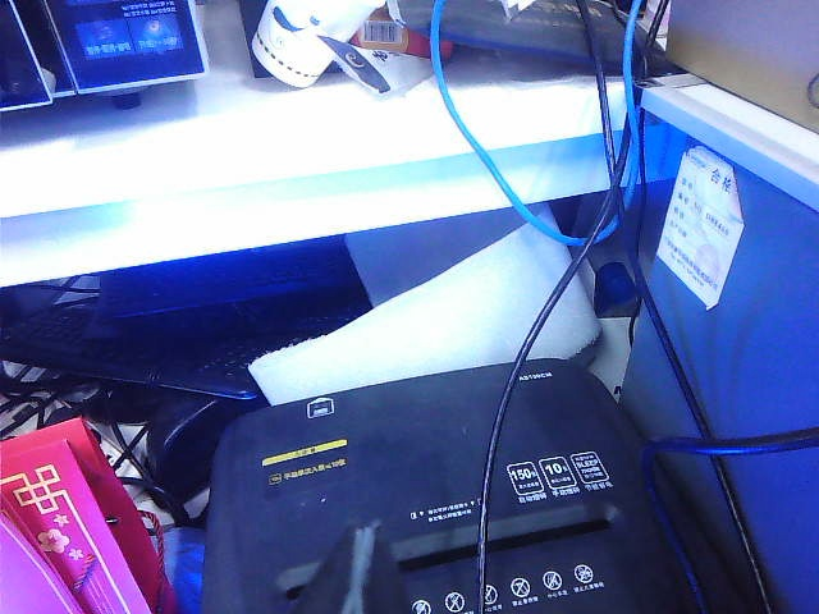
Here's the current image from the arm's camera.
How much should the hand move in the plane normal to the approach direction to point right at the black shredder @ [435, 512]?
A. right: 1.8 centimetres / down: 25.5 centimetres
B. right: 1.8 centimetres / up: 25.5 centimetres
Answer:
A
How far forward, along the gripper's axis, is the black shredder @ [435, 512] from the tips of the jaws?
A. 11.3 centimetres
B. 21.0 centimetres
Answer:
B
